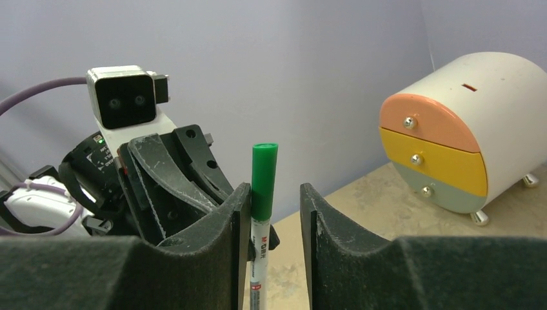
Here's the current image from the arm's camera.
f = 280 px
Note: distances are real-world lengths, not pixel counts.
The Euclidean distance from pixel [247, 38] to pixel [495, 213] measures 606 mm.
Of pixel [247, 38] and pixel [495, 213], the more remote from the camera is pixel [247, 38].
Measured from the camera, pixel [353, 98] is 728 mm away.
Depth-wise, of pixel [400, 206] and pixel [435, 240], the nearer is pixel [435, 240].
